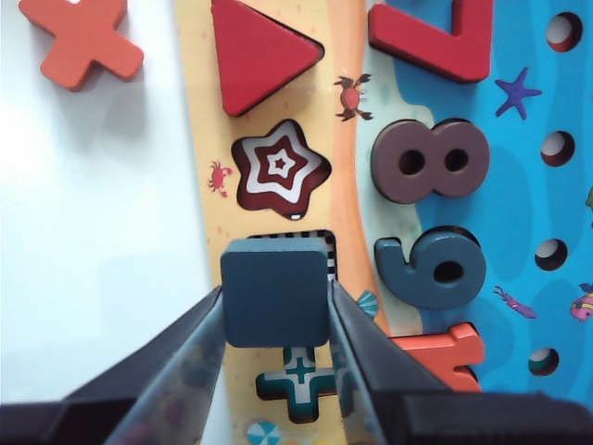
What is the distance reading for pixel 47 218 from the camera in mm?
150

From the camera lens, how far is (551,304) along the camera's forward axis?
17.2 cm

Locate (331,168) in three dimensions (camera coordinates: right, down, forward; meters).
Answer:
(0.011, -0.020, 0.157)

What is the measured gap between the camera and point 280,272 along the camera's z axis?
0.368 ft

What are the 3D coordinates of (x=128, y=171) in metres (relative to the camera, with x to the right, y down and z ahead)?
(-0.063, -0.018, 0.153)

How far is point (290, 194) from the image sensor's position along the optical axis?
0.532ft

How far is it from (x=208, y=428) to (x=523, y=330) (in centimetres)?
13.9

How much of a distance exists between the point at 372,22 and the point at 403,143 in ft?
0.136

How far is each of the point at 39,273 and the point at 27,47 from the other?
0.077 metres

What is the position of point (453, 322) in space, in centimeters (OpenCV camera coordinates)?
(6.2, 4.1, 17.2)

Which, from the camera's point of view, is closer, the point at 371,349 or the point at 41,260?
the point at 371,349

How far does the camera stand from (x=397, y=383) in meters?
0.063

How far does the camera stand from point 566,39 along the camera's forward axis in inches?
5.98

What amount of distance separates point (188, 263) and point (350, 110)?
0.084m

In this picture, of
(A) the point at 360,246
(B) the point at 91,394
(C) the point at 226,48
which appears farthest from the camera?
(A) the point at 360,246

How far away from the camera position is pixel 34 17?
12.6 cm

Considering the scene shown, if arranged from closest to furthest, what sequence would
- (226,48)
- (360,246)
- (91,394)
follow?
(91,394) < (226,48) < (360,246)

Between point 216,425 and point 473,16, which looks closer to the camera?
point 473,16

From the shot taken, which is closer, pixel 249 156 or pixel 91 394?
pixel 91 394

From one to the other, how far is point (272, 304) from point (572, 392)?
0.152m

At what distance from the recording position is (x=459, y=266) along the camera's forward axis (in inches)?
6.34

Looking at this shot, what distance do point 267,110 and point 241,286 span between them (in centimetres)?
6.9

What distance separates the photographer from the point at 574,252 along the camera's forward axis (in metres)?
0.168
